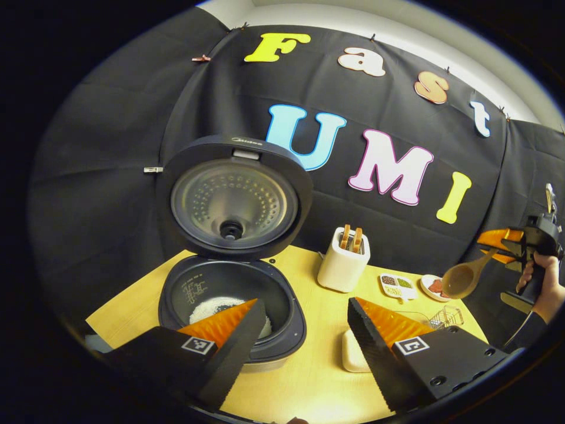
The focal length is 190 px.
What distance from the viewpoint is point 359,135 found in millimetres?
675

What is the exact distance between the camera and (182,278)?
27.4 centimetres

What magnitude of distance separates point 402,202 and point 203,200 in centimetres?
76.2

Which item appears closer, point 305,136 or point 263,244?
point 263,244

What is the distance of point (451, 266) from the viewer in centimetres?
71.0

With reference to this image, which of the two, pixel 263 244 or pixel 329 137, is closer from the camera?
pixel 263 244

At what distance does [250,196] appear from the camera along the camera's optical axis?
0.286 metres

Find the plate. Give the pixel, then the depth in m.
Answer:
(436, 285), 0.534 m

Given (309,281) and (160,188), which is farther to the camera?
(309,281)

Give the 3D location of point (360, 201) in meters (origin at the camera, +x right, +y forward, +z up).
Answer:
(0.322, 0.732, 0.050)

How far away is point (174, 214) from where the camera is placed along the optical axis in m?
0.274

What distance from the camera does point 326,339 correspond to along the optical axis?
1.095ft

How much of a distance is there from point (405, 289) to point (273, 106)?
1.016m

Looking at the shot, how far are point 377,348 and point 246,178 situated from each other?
253mm

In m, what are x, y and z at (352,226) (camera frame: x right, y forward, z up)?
(0.296, 0.760, -0.070)

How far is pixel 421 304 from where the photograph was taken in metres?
0.465

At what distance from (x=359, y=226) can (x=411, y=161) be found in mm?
404

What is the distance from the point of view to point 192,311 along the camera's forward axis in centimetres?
29.5
